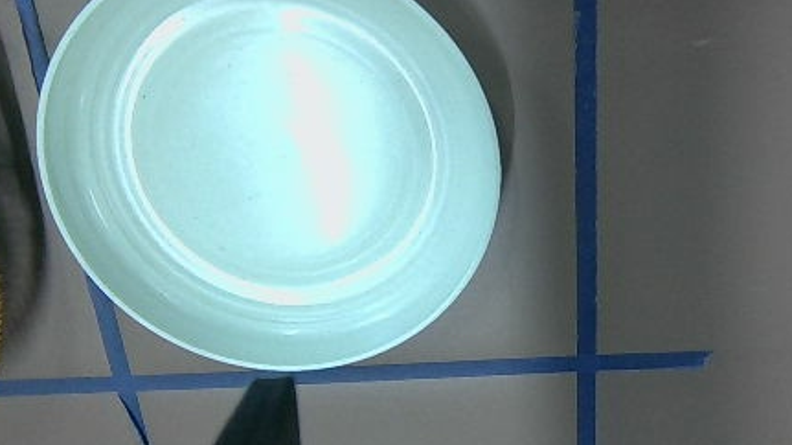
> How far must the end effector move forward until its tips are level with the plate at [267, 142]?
About 23 centimeters
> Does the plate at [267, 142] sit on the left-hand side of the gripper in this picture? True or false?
True
